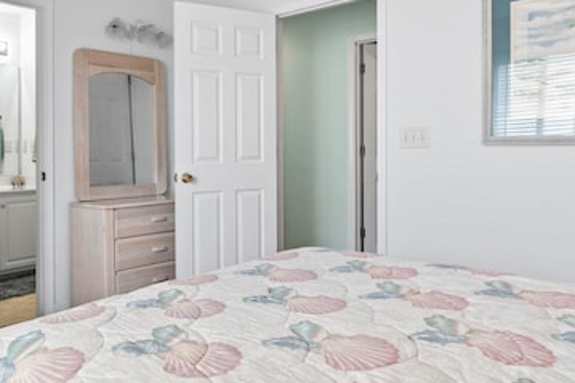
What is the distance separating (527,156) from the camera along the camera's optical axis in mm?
2670

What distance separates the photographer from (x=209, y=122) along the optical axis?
130 inches

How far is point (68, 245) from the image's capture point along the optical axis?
3.27m

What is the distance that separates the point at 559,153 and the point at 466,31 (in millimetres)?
764

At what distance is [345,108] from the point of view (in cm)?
452

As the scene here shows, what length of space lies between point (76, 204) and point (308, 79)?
8.05ft

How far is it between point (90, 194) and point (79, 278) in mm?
575

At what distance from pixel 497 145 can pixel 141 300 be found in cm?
206

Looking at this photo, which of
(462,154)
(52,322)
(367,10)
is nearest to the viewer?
(52,322)

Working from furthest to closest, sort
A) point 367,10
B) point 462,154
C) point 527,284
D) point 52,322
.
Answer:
point 367,10 → point 462,154 → point 527,284 → point 52,322

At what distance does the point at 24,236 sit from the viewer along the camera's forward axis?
13.4 feet

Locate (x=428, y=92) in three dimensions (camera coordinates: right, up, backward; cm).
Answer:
(77, 56, -292)

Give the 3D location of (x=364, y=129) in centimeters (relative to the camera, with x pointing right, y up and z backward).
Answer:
(65, 56, -455)

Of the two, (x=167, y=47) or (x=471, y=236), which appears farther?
(x=167, y=47)

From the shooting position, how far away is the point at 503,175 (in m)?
2.74

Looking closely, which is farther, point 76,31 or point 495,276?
point 76,31

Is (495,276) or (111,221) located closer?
(495,276)

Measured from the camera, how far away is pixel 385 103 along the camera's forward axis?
3.06 metres

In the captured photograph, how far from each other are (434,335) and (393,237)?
6.12 ft

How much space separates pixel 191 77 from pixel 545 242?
2179 millimetres

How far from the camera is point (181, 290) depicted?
1.53 metres

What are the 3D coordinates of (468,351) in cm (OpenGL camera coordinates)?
(37, -34, -116)

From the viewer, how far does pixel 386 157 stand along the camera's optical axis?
3088mm
